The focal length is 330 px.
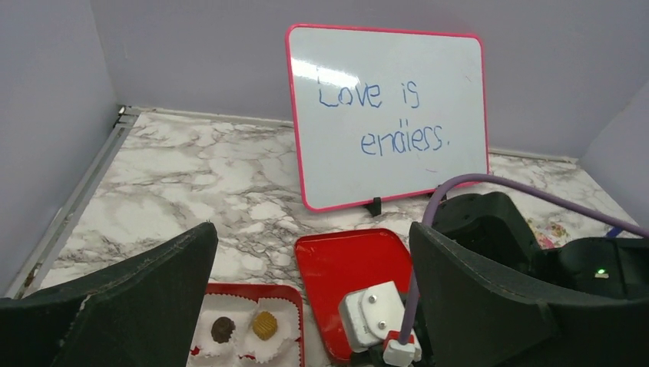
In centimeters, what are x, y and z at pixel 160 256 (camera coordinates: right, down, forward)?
(-5.0, 2.2, 10.2)

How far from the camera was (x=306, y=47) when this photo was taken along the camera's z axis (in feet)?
1.723

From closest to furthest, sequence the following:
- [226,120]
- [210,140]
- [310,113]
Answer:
[310,113], [210,140], [226,120]

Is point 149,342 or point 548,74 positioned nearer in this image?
point 149,342

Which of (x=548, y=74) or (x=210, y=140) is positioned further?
(x=548, y=74)

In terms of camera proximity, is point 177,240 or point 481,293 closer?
point 481,293

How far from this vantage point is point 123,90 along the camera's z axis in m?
0.686

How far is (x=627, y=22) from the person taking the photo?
685mm

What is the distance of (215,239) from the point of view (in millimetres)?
149

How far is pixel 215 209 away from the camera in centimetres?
53.3

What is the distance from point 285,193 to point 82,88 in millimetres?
389

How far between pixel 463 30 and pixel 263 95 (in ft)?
1.420

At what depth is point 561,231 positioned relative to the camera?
2.133ft

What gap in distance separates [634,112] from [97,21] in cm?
119.4

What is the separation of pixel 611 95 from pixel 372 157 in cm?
68.0

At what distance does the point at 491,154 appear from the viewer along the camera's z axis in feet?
2.762

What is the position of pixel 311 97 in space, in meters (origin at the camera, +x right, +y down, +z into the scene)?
(-0.021, -0.137, 0.533)

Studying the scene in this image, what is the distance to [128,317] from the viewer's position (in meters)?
0.082

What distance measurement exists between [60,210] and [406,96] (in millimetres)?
600

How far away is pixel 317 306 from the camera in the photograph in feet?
1.451

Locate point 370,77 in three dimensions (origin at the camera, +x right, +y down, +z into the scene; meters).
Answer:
(0.079, -0.183, 0.573)

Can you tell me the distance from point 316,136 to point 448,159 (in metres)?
0.282

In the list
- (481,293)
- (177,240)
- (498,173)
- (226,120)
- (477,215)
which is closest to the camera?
(481,293)
